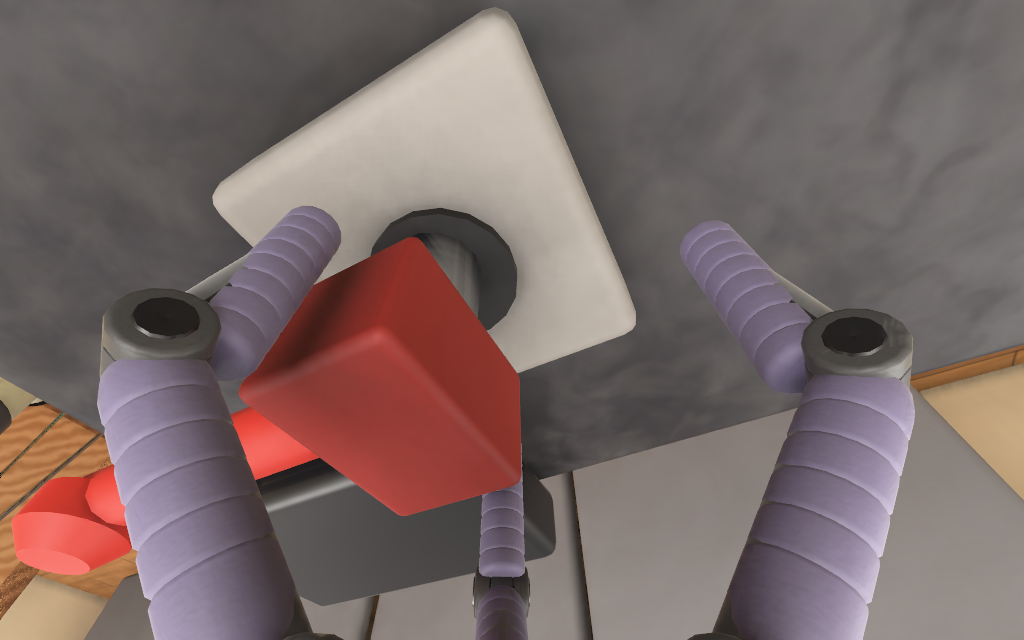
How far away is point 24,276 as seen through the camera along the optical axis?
21.3 cm

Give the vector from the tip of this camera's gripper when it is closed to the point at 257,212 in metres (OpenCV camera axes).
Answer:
(-0.087, -0.038, 0.020)

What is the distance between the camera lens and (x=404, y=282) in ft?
0.31

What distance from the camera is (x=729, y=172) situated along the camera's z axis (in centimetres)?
18.2

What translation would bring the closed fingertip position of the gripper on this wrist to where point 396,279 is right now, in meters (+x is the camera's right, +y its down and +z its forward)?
(-0.024, -0.009, -0.037)

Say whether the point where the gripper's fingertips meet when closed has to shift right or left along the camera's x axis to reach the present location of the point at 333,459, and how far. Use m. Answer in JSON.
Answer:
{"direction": "left", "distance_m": 0.042}

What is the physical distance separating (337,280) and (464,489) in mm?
63

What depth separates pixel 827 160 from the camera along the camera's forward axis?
0.18 meters

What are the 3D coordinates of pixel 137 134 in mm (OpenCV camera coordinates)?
(-149, -74, 172)

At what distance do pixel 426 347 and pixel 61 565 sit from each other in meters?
0.16

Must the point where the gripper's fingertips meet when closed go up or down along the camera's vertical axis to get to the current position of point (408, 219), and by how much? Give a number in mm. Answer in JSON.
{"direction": "up", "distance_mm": 34}

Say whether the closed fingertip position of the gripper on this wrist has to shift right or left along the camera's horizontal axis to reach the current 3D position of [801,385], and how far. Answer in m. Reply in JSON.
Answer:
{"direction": "right", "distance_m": 0.053}

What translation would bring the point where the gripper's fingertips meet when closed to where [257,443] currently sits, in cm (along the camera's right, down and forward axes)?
(-6.9, 3.4, -1.1)

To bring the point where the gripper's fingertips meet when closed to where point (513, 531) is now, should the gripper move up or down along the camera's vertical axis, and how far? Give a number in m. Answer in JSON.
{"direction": "down", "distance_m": 0.065}

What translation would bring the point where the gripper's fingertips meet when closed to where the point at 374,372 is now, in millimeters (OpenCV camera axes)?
(-26, 10, -45)

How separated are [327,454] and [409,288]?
0.04 m

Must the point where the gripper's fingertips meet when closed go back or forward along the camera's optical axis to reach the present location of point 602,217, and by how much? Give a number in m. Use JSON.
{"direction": "forward", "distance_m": 0.064}

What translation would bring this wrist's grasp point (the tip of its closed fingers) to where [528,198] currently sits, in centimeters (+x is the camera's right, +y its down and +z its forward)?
(0.7, -4.2, 1.7)

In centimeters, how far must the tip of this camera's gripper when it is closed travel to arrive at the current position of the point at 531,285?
4.2

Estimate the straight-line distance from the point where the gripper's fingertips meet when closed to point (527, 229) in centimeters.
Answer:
4.1
